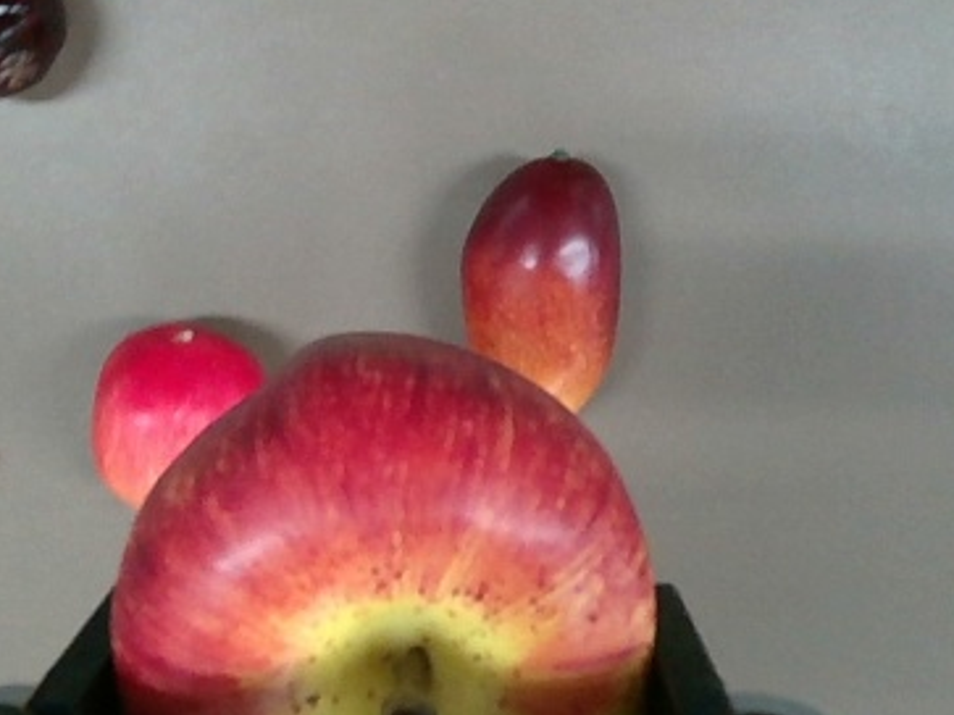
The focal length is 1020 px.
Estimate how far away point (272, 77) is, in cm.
44.5
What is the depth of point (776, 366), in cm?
47.7
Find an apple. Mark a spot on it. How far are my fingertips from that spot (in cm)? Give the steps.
Where the fingertips would meet: at (396, 654), depth ≈ 16.4 cm
Apple: at (385, 592), depth ≈ 11.7 cm
Forward = object depth - fingertip depth = 11.7 - 16.4 = -4.7 cm
Right of the fingertips ≈ 0.2 cm
Down from the fingertips ≈ -2.5 cm
Total distance = sqrt(forward^2 + right^2 + down^2) = sqrt((-4.7)^2 + 0.2^2 + (-2.5)^2) = 5.3 cm
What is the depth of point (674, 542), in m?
0.49
